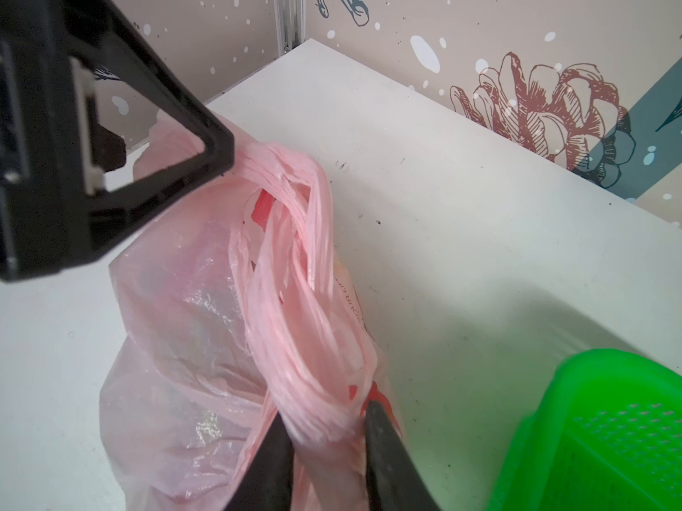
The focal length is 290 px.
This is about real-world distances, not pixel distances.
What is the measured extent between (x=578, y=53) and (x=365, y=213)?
0.33 meters

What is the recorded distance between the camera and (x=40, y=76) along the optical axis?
0.187 ft

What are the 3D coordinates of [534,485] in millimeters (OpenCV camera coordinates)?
(111, 123, 170)

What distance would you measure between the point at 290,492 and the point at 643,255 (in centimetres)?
50.6

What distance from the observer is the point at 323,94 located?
0.47m

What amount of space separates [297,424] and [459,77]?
53.4 centimetres

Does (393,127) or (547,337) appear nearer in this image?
(547,337)

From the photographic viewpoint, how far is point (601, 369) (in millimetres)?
207

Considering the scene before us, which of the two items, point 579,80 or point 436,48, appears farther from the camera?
point 436,48

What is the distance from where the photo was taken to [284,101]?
45.8 centimetres

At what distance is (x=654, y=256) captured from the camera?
0.38 metres

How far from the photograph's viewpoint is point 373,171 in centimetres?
40.5

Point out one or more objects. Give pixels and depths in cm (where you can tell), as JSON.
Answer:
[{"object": "knot", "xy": [314, 397]}, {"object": "bright green perforated tray", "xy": [631, 442], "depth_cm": 24.2}]

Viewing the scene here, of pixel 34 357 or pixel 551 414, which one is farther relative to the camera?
pixel 34 357

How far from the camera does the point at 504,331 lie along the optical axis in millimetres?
316

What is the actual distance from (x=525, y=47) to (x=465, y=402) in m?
0.43

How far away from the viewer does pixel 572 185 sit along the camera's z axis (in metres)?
0.43

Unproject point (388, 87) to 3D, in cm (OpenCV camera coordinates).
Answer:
(8.2, -27.2, 49.9)
